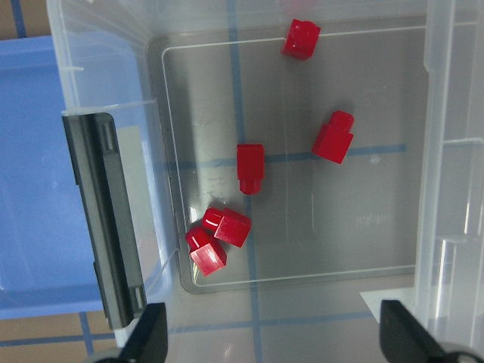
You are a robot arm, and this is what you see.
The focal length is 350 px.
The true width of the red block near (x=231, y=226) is 3.7cm.
